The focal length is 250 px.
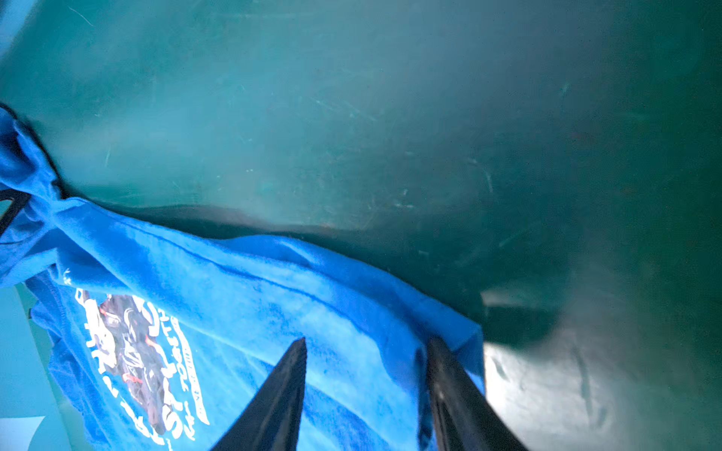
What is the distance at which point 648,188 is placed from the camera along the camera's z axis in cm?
6.7

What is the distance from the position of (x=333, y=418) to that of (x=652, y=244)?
0.14 meters

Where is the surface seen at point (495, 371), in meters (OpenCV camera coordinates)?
(0.051, 0.056, 0.095)

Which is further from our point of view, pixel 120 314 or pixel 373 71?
pixel 120 314

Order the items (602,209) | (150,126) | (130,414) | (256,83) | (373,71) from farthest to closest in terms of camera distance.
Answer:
1. (130,414)
2. (150,126)
3. (256,83)
4. (373,71)
5. (602,209)

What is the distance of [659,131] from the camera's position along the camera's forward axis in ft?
0.21

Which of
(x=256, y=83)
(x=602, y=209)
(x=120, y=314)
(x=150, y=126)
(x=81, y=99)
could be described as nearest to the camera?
(x=602, y=209)

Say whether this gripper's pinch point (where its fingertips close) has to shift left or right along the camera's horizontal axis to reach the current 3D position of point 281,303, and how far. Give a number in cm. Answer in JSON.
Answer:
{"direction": "left", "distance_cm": 3.9}

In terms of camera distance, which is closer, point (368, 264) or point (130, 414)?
point (368, 264)

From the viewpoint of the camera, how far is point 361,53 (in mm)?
95

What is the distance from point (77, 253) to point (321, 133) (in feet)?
0.89

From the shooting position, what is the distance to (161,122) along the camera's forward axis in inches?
6.33

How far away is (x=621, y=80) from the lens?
0.07 m

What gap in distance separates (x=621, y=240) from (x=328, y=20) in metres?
0.12

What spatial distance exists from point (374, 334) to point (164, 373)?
244mm

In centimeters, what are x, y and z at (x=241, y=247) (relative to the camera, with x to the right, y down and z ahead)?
(-6.8, 1.8, 14.3)

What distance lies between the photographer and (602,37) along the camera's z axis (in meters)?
0.07

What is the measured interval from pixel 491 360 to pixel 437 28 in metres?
0.11

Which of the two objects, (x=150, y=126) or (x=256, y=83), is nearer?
(x=256, y=83)

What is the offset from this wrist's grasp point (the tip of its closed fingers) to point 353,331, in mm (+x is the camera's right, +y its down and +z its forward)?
(-2, -3, 13)

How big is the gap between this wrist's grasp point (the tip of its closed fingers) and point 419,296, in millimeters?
32

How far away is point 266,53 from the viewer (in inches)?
4.52

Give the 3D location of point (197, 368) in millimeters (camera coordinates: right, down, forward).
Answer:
(-130, 115, 199)

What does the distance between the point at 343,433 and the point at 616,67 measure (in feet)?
0.54

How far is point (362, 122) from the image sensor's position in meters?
0.10

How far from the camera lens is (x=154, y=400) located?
256 mm

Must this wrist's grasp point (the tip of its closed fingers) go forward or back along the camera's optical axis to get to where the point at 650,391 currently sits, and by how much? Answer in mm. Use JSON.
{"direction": "back", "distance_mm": 19}
